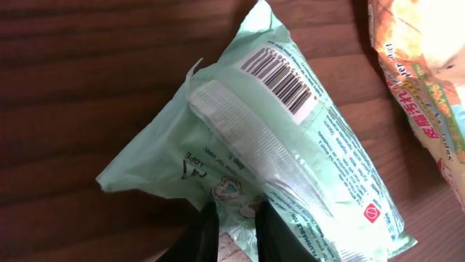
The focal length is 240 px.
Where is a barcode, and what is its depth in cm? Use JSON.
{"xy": [267, 65], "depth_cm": 7.7}
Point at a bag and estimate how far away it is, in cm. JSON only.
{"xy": [417, 36], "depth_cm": 10.0}
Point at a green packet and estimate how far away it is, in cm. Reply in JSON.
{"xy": [249, 141], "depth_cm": 7.1}
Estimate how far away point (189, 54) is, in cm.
9.0
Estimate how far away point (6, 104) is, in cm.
7.1
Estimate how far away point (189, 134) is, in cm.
7.0
